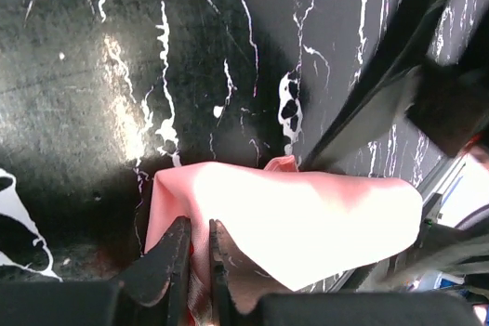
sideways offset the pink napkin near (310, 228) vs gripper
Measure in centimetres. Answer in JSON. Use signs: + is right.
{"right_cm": 5.3}
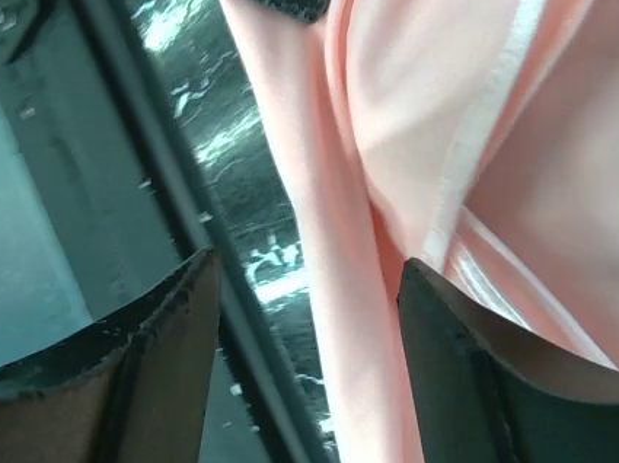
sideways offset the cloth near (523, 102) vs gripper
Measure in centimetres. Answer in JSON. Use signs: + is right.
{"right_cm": 5.3}
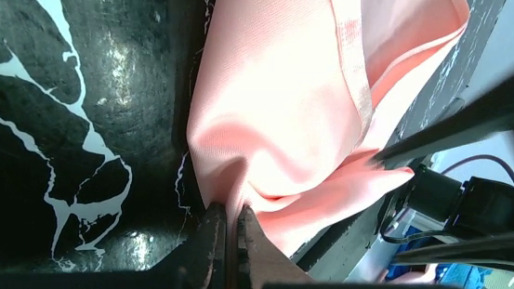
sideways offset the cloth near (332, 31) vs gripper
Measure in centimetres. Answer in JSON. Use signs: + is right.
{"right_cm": 3.6}
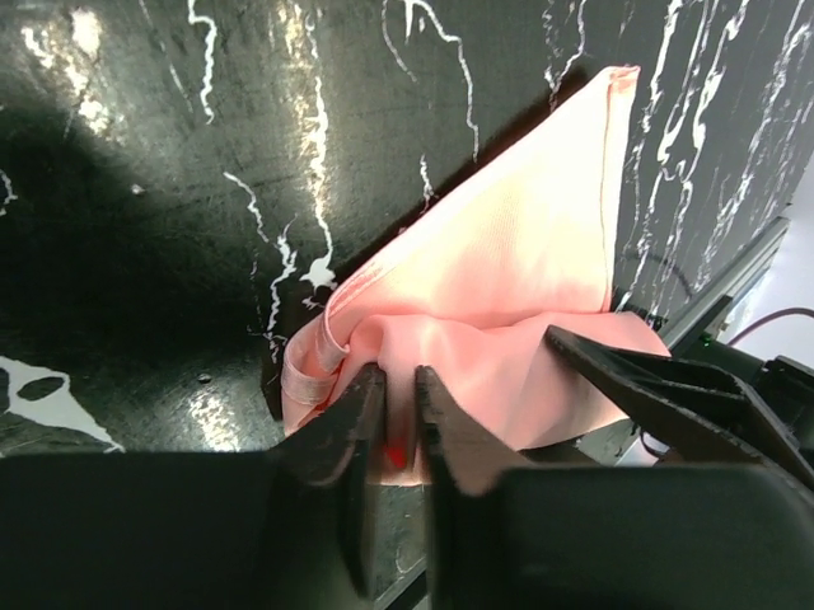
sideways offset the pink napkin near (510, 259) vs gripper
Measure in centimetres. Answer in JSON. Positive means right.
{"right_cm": 4.1}
